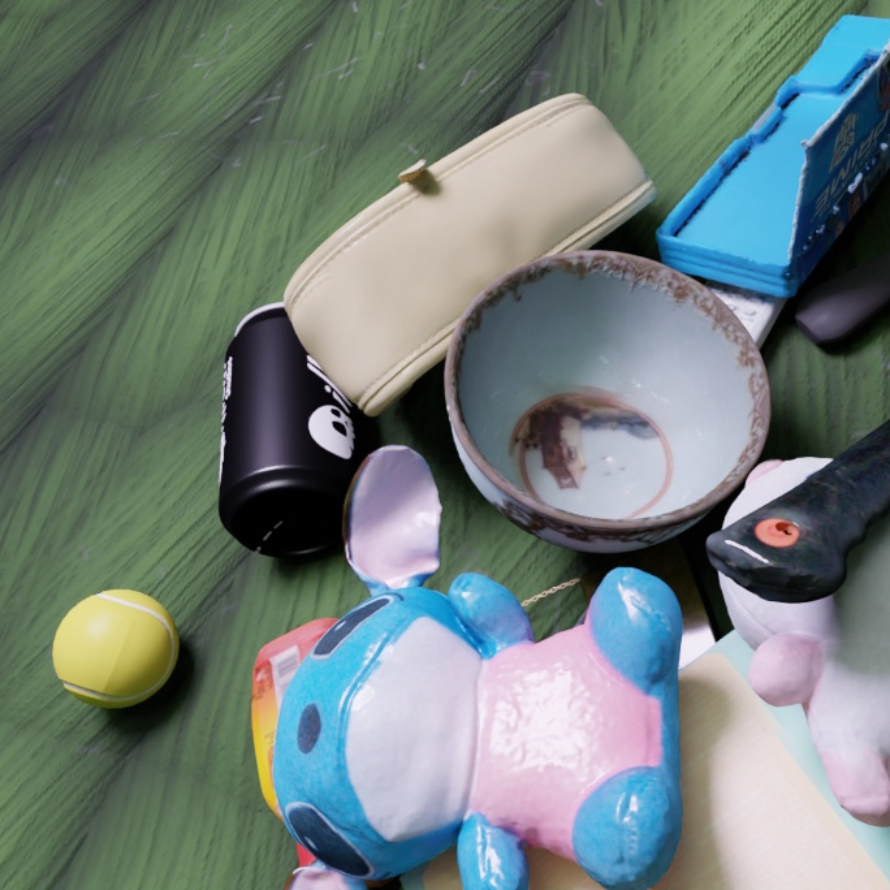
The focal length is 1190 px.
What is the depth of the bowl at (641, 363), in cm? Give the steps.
Edge pixels: (445, 402), (771, 402)
Actual size ≈ 16.6 cm
Size in pixels = 771 - 445 = 326 px
Depth = focal length · actual size / size in pixels = 1190 · 16.6 / 326 = 60.6 cm
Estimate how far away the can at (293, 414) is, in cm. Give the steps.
Edge pixels: (280, 303), (270, 556)
Actual size ≈ 15.2 cm
Size in pixels = √((280 - 270)² + (556 - 303)²) = 253 px
Depth = focal length · actual size / size in pixels = 1190 · 15.2 / 253 = 71.5 cm
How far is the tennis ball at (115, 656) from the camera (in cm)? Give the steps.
Edge pixels: (51, 649), (179, 648)
Actual size ≈ 7.2 cm
Size in pixels = √((179 - 51)² + (649 - 648)²) = 128 px
Depth = focal length · actual size / size in pixels = 1190 · 7.2 / 128 = 66.9 cm
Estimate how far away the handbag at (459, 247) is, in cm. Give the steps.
Edge pixels: (309, 355), (609, 120)
Actual size ≈ 22.2 cm
Size in pixels = √((609 - 309)² + (355 - 120)²) = 381 px
Depth = focal length · actual size / size in pixels = 1190 · 22.2 / 381 = 69.3 cm
